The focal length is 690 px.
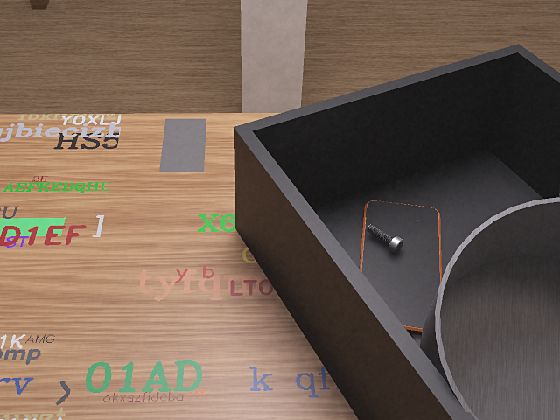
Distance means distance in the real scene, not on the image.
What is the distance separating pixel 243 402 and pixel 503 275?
0.214 meters

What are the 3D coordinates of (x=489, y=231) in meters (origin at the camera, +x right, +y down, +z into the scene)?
(0.134, 0.014, 0.448)

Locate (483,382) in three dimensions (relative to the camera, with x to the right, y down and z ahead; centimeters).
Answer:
(14.0, 11.9, 48.2)

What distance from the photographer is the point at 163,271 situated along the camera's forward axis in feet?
1.996

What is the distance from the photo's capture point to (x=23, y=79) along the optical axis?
8.015 ft

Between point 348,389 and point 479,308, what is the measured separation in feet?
0.369

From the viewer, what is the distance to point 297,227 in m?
0.506

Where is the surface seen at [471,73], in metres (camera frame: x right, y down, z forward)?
(0.176, -0.126, 0.644)

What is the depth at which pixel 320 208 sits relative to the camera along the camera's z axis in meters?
0.667

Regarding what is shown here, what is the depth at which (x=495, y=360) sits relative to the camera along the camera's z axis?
0.488m

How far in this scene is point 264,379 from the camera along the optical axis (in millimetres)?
535

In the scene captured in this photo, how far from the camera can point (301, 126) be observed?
584 mm

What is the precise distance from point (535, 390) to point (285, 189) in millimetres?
222

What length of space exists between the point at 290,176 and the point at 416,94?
136mm

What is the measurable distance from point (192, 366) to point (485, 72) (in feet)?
1.244

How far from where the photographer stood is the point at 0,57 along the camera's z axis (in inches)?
99.95

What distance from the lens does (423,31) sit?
2754 mm

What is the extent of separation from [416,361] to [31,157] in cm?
47.6
